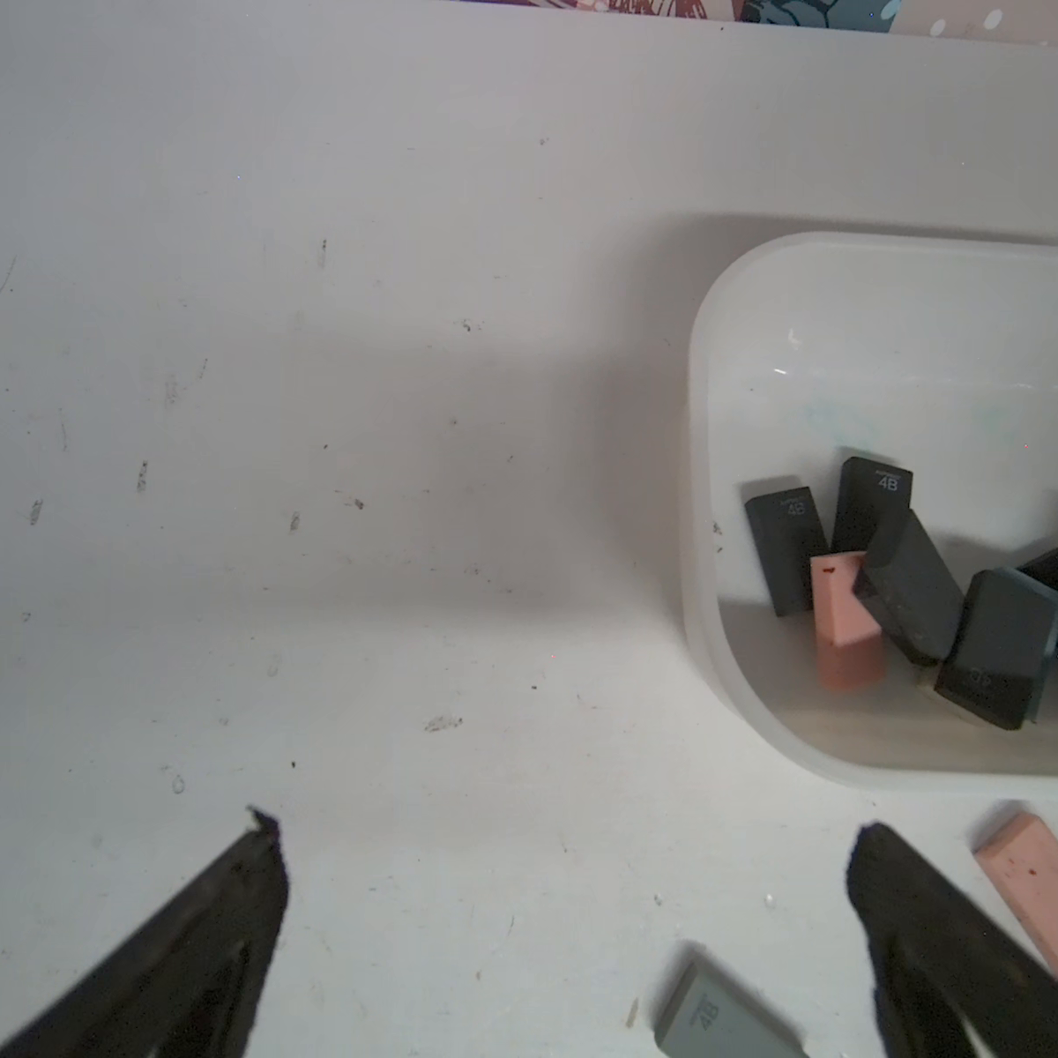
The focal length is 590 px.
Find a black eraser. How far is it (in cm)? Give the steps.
Position in the image: (783, 516)
Edges: (759, 559), (826, 542)
Size in pixels = sqrt((826 - 759)**2 + (559 - 542)**2) = 69 px
True size ~ 2.7 cm
Depth = focal length * true size / size in pixels = 590 * 2.7 / 69 = 23.1 cm
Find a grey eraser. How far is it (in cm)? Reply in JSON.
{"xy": [712, 1023], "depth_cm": 18.7}
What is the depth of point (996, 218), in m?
0.29
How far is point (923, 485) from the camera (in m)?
0.24
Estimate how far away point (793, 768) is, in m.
0.22
